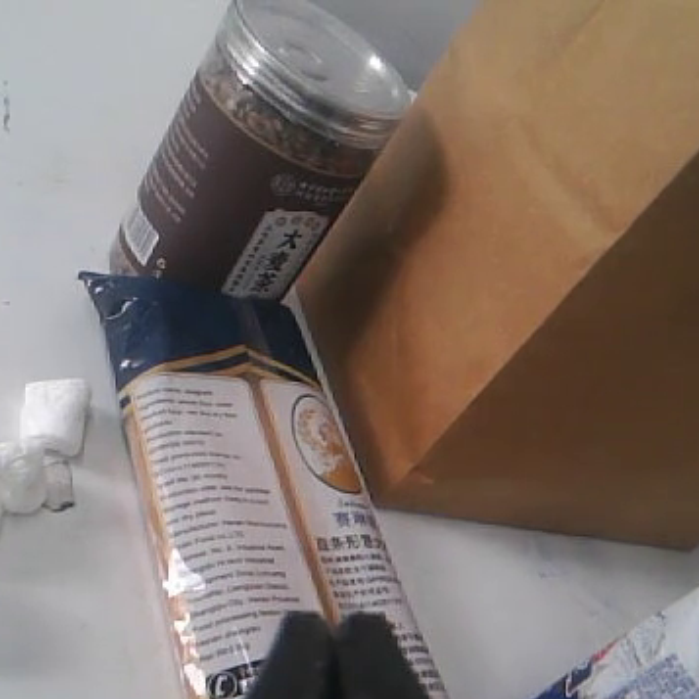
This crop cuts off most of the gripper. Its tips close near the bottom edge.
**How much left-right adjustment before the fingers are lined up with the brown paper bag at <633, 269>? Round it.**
right 9 centimeters

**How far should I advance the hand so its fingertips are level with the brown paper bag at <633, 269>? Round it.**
approximately 19 centimeters

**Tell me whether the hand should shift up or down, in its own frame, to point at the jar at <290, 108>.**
up

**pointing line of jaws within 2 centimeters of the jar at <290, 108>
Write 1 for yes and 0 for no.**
0

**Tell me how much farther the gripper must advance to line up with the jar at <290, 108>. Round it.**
approximately 25 centimeters

